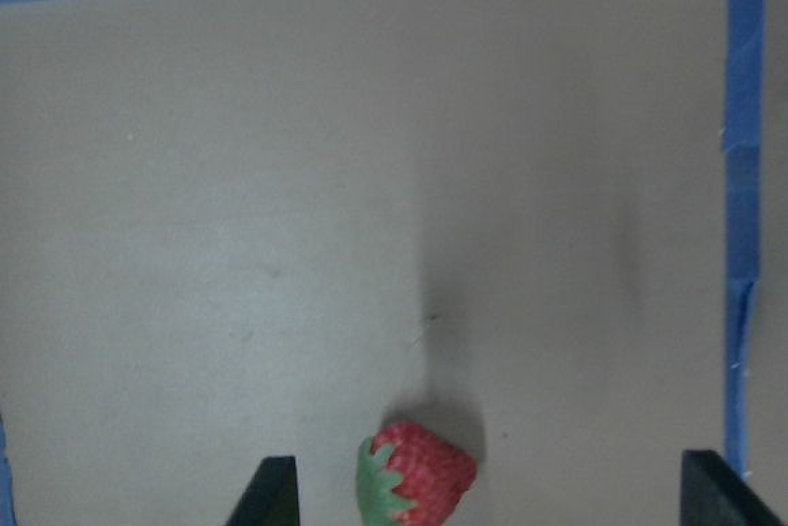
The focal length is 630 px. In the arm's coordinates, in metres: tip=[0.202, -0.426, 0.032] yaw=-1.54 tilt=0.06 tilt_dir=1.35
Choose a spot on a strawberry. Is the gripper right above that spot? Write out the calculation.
Strawberry: at (415, 478)
Where the gripper would land: (484, 412)
Gap right in the image ≈ -0.020 m
Gap up in the image ≈ -0.010 m
Image right, in the arm's axes = (cos(yaw), sin(yaw)) = (cos(-1.54), sin(-1.54)) = (0.031, -1.000)
Image up, in the arm's axes = (-sin(yaw), cos(yaw)) = (1.000, 0.031)
Move = gap right × image right + gap up × image up = -0.020 × (0.031, -1.000) + (-0.010) × (1.000, 0.031) = (-0.011, 0.020) m
Target = tip + move = (0.202, -0.426) + (-0.011, 0.020) = (0.191, -0.406) m
Distance to move = √((-0.011)² + 0.020²) = 0.023 m
Lined up (within 0.02 m)? 0.023 ≥ 0.02, so no
